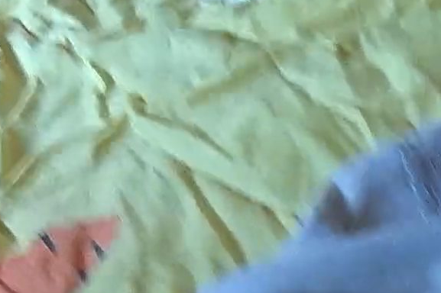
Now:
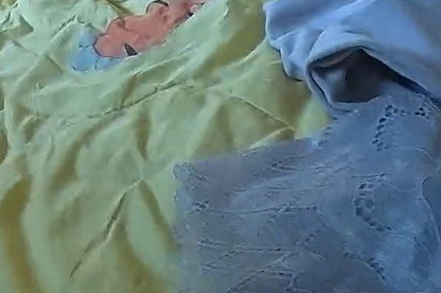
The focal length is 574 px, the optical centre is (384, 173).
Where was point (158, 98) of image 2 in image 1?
out of view
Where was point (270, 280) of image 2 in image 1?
out of view
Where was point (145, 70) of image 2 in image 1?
out of view
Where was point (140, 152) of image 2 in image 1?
out of view
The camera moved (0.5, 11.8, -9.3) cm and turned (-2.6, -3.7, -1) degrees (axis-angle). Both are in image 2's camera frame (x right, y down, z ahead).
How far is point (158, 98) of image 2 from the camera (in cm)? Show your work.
Match in image 1: out of view, so can't triangulate
Depth ≈ 24.8 cm
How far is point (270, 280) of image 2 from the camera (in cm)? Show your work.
Match in image 1: out of view, so can't triangulate
Depth ≈ 16.9 cm
